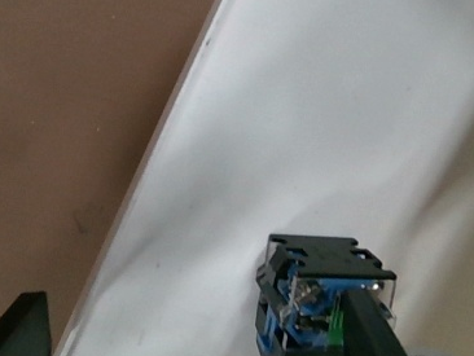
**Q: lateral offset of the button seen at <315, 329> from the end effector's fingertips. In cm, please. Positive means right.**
3.6

